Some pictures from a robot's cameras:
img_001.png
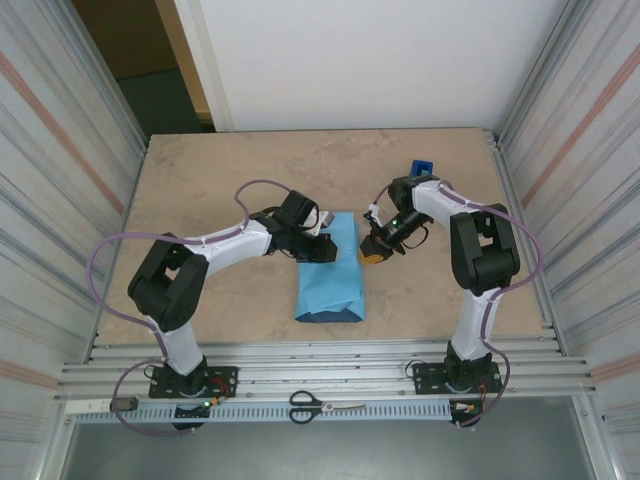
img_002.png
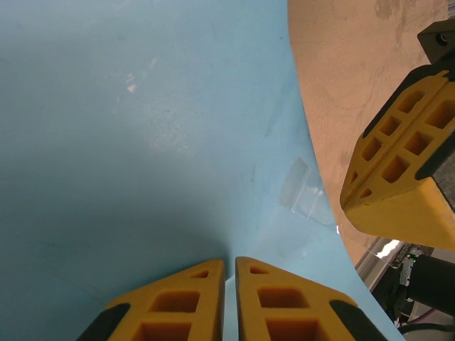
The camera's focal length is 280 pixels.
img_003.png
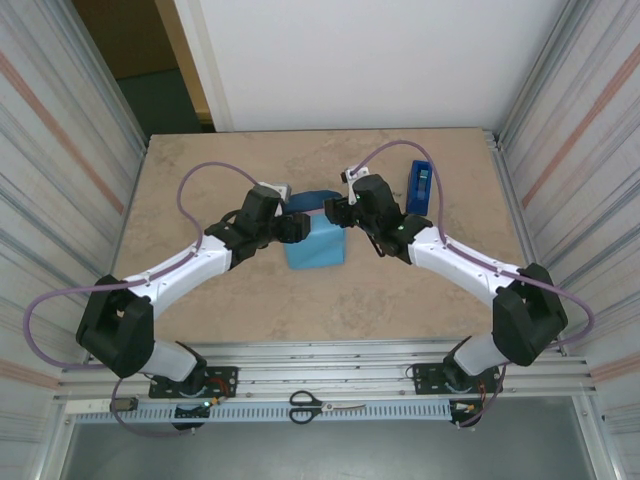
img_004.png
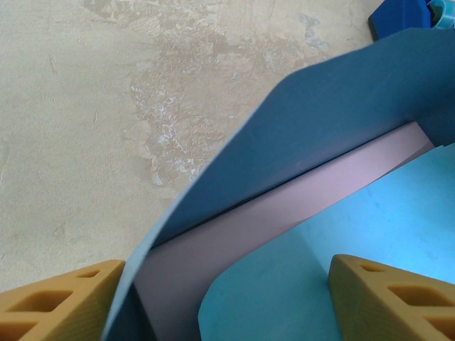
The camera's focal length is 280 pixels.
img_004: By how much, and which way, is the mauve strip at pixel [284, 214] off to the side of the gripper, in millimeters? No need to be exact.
Roughly 21mm right.
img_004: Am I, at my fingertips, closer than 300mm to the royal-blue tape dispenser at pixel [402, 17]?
No.
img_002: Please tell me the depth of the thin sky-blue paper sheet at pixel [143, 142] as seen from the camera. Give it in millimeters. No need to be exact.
I'd estimate 67mm.
